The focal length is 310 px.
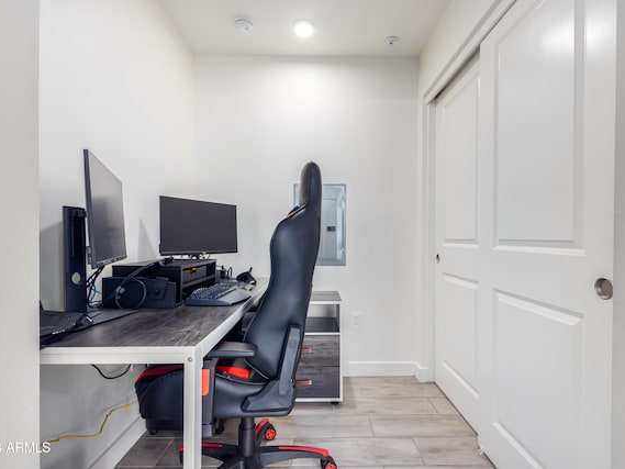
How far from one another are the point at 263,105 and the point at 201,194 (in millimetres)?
853

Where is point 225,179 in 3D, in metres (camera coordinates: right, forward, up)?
(-0.68, 2.48, 0.43)

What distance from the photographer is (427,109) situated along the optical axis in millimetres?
2309

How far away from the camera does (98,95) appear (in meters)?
1.42

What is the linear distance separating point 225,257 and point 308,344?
952 mm

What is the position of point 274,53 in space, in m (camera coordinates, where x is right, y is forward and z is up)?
(-0.29, 2.42, 1.41)

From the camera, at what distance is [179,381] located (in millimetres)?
1091

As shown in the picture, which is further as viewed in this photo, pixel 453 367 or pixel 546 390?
pixel 453 367

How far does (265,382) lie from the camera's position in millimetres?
1139

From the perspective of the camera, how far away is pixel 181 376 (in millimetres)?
1100

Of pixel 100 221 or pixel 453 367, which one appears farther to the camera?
pixel 453 367

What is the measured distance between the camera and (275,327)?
1.10m

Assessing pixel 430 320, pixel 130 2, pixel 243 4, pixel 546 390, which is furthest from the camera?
pixel 430 320

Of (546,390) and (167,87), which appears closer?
(546,390)

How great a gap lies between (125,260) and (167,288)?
0.46m

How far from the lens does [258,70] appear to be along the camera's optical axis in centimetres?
245

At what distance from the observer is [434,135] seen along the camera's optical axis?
231cm

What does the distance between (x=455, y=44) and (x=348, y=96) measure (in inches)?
33.7

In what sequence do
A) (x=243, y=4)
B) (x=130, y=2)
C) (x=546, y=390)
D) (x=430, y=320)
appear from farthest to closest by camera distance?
1. (x=430, y=320)
2. (x=243, y=4)
3. (x=130, y=2)
4. (x=546, y=390)

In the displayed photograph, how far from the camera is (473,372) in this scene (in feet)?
5.72

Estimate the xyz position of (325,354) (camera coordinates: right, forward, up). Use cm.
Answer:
(9, 202, -78)

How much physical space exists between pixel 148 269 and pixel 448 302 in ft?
5.94

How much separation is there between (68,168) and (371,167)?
1887 millimetres
